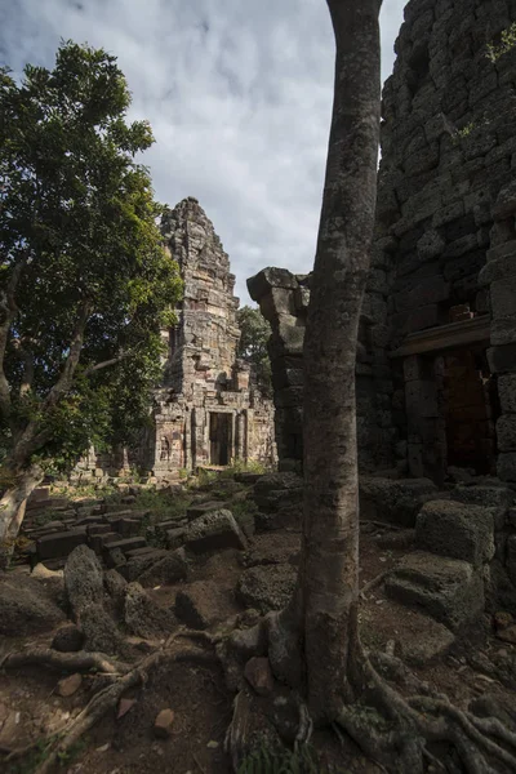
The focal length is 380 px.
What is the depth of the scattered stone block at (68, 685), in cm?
261.1
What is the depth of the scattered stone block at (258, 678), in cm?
239.3
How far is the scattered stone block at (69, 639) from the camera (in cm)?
299.6
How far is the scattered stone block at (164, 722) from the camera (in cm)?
223.8
